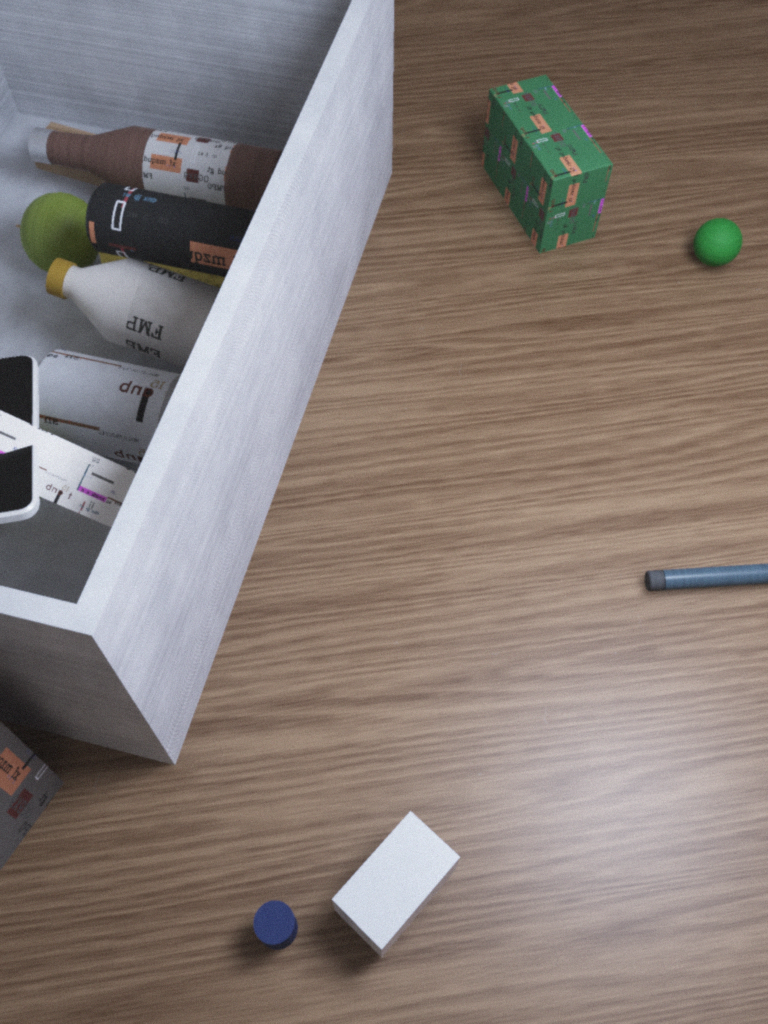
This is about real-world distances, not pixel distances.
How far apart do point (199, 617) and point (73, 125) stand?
60.3cm

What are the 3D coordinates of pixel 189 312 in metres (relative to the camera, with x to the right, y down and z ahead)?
(-0.149, -0.153, 0.749)

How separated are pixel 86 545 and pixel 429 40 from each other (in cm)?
68.1

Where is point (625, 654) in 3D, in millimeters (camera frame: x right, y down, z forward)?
(173, 102, 698)

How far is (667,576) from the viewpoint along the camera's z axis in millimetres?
713

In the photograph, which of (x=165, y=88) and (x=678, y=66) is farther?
(x=678, y=66)

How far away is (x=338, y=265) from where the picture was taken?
81.2 cm

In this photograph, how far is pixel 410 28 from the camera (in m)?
1.068

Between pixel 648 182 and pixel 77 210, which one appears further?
pixel 648 182

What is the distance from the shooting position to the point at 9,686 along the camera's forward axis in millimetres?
590

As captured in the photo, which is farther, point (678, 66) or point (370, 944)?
point (678, 66)

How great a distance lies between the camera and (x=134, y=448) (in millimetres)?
727

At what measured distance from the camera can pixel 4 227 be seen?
35.76 inches

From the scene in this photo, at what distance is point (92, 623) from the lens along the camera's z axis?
0.470m

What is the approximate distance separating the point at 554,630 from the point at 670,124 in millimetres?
579

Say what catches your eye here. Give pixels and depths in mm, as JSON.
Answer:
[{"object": "ball", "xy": [717, 242], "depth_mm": 857}, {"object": "box", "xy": [544, 163], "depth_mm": 834}]

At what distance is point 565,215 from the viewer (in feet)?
2.842

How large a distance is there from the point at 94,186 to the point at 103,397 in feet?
1.056
